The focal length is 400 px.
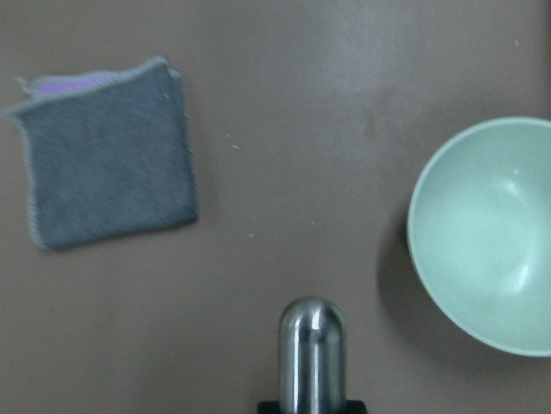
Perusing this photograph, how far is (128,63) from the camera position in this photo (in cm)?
31.9

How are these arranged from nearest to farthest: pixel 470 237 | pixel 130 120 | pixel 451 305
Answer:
pixel 451 305, pixel 470 237, pixel 130 120

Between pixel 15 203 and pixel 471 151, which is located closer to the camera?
pixel 471 151

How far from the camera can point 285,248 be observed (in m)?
0.290

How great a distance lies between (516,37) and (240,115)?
0.725 feet

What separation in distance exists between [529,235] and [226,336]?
0.727 ft

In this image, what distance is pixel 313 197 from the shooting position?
0.966ft

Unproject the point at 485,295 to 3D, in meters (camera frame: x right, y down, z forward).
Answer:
(0.140, 0.060, 0.267)

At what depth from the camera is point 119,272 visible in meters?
0.295

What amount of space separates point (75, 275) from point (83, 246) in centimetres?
2.2

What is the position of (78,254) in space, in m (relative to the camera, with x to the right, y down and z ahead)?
(-0.148, 0.037, 0.299)

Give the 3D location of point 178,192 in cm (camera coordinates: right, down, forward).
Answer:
(-7.1, -0.9, 29.0)

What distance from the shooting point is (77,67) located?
0.322 metres

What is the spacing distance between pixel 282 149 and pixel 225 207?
0.062m

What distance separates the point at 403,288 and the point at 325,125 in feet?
0.433

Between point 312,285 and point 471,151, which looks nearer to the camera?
point 471,151

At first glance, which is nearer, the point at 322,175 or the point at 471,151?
the point at 471,151

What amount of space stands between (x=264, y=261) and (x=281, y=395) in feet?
0.533

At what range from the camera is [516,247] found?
27.5 centimetres

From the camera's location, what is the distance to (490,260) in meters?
0.275

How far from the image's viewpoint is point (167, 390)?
0.280 metres

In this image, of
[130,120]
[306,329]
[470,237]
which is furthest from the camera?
[130,120]

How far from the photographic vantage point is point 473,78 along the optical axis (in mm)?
302
